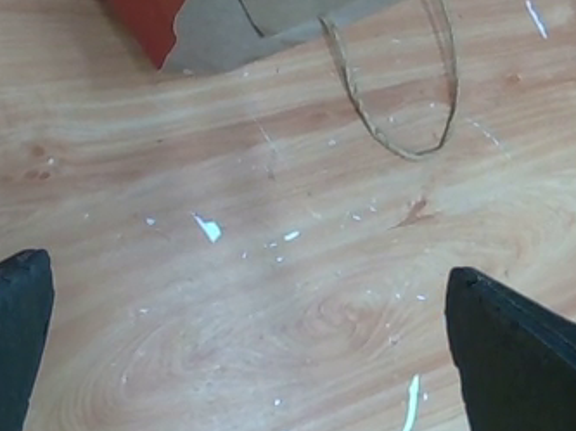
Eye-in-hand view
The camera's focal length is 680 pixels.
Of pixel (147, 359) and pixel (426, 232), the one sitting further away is pixel (426, 232).
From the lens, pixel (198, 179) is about 0.318 m away.
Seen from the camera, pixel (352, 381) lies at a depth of 0.337 m.
